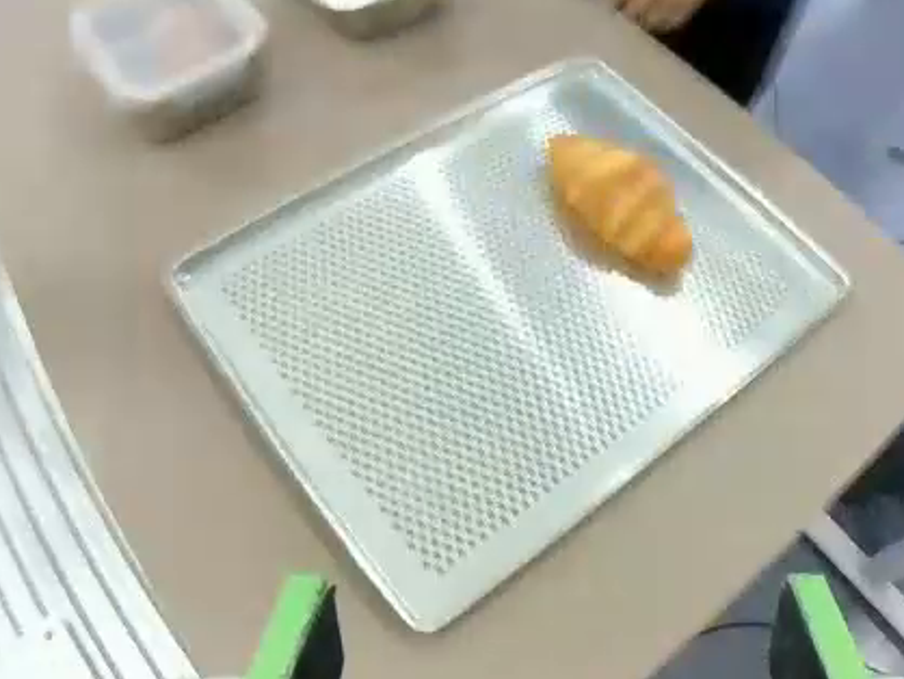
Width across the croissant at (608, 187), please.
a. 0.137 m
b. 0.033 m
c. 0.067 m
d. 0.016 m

c.

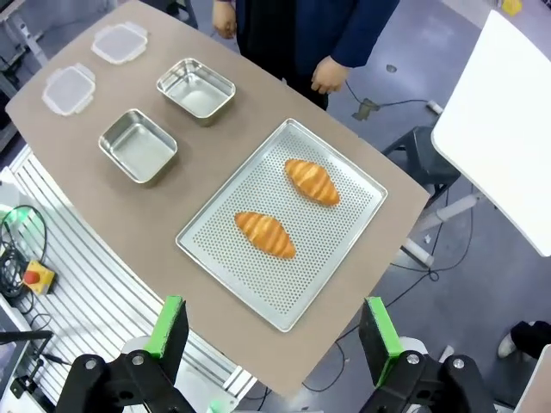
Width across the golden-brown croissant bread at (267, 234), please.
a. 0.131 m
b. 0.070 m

b.

